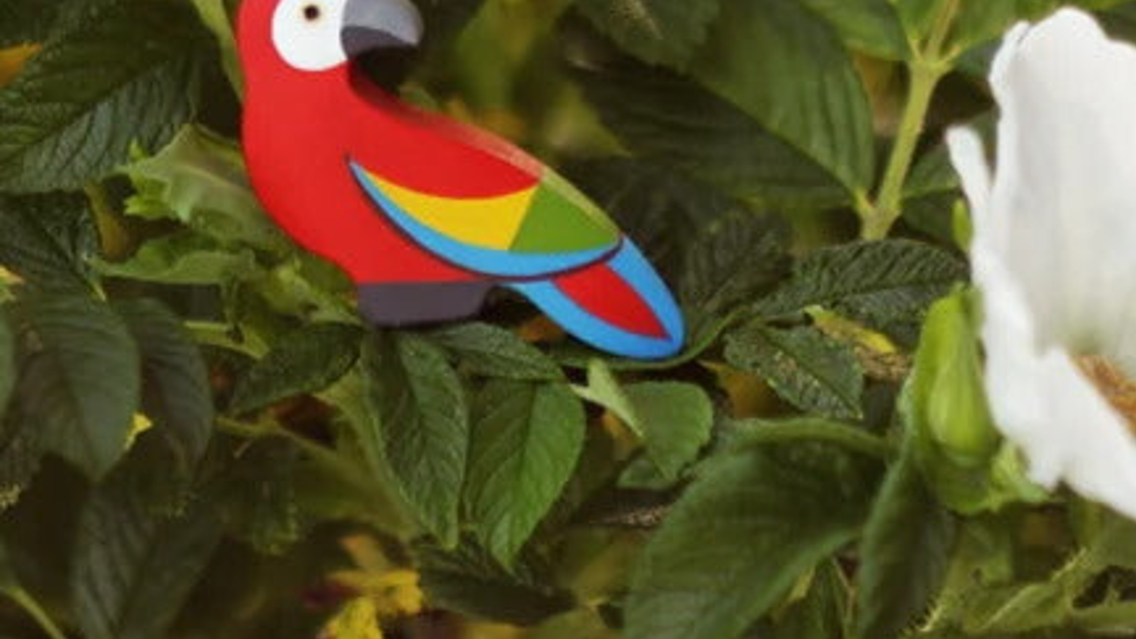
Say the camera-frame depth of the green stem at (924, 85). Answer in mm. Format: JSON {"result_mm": 513}
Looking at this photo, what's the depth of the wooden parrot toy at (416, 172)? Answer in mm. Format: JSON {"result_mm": 453}
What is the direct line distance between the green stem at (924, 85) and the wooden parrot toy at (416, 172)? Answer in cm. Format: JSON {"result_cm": 9.4}
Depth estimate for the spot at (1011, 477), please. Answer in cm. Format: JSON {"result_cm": 40.5}
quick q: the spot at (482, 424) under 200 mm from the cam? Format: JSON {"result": false}
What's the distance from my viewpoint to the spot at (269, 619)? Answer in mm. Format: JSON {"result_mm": 590}
